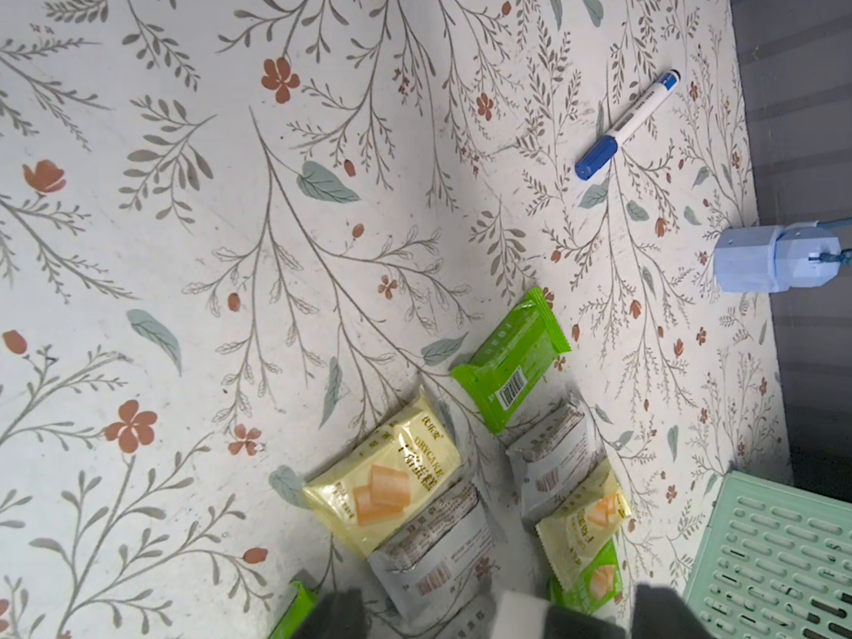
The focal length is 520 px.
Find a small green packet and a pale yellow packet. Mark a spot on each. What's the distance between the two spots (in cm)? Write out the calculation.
Small green packet: pixel (597, 586), depth: about 39.8 cm
Pale yellow packet: pixel (387, 478), depth: about 27.9 cm
Difference in the image plane: about 17.7 cm
Depth difference = 39.8 - 27.9 = 11.9 cm
Total distance = sqrt(difference in the image plane^2 + depth difference^2) = sqrt(17.7^2 + 11.9^2) = 21.3 cm
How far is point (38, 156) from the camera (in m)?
0.199
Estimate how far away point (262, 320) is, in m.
0.253
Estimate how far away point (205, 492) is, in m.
0.241
